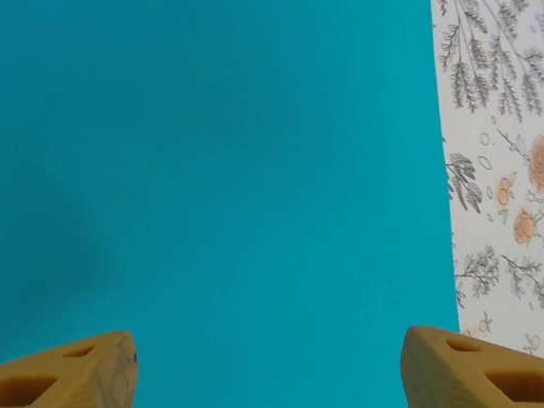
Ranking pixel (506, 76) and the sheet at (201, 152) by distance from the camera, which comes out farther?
Pixel (506, 76).
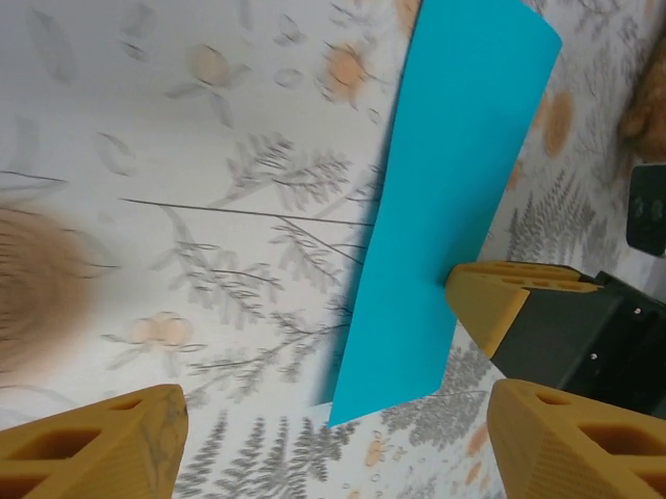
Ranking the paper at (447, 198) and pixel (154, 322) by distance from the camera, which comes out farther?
The paper at (447, 198).
